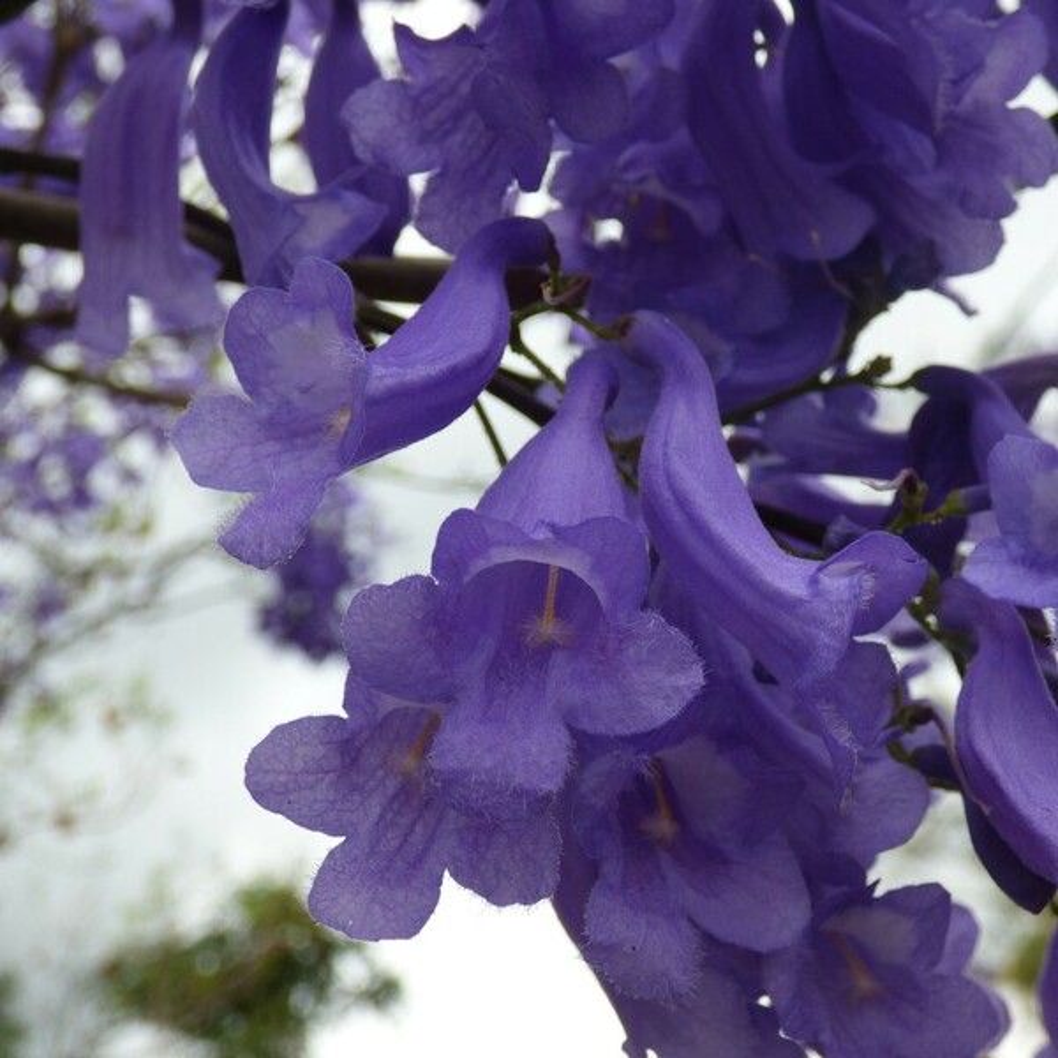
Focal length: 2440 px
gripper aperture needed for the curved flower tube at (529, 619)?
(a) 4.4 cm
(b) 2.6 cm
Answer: b
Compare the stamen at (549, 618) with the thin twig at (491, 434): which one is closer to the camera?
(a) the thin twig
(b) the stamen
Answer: b
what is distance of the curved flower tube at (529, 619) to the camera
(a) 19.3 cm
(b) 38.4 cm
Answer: a
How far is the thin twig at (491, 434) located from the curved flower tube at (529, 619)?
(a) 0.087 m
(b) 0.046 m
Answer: b
